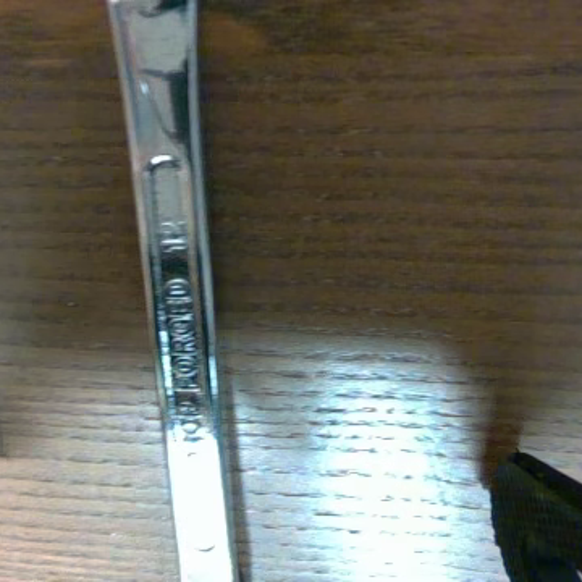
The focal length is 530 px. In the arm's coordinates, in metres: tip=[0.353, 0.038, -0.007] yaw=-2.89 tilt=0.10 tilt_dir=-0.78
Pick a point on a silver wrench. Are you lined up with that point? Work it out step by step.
Silver wrench: at (154, 23)
Going straight down, the gripper lands at: (239, 463)
Error right in the picture ≈ -0.013 m
Error up in the picture ≈ 0.075 m
Picture right, in the arm's axes = (cos(yaw), sin(yaw)) = (cos(-2.89), sin(-2.89)) = (-0.969, -0.249)
Picture up, in the arm's axes = (-sin(yaw), cos(yaw)) = (0.249, -0.969)
Move = error right * picture right + error up * picture up = -0.013 * (-0.969, -0.249) + 0.075 * (0.249, -0.969) = (0.031, -0.069) m
Target = tip + move = (0.353, 0.038) + (0.031, -0.069) = (0.384, -0.031) m
Length of the move = sqrt(0.031^2 + (-0.069)^2) = 0.076 m
Lined up (within 0.02 m)? 0.076 >= 0.02, so no
